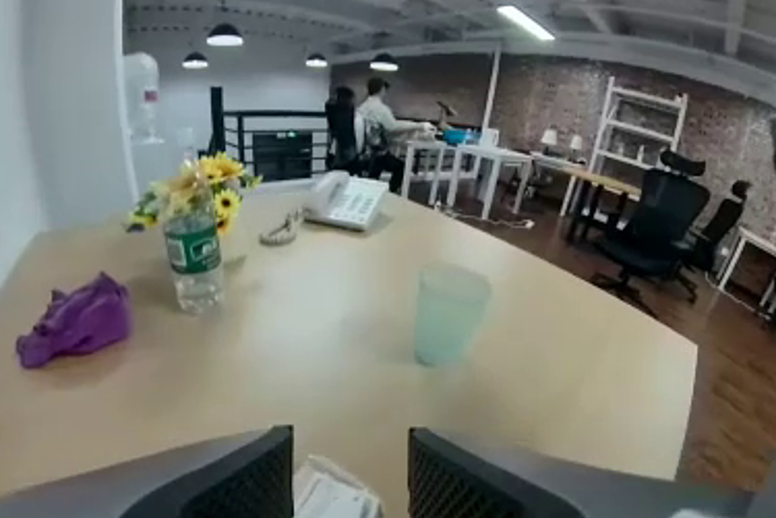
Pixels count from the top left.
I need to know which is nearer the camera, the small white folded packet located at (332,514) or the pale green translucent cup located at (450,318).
small white folded packet
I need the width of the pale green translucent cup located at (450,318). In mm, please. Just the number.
67
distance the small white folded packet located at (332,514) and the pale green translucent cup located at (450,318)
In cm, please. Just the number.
20.3
